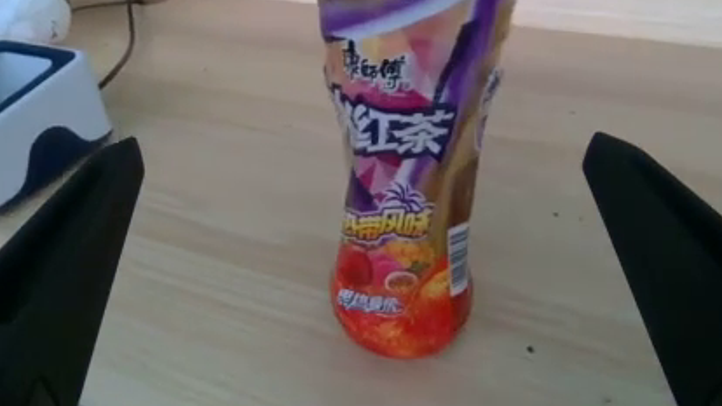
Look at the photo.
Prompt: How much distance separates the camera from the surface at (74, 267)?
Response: About 87 millimetres.

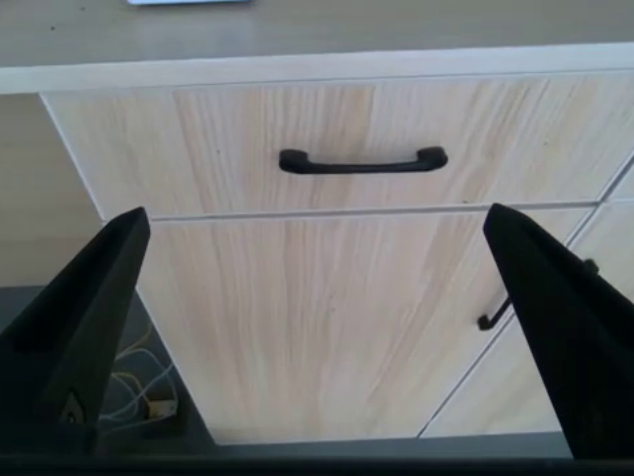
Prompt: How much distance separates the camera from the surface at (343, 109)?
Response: About 355 millimetres.

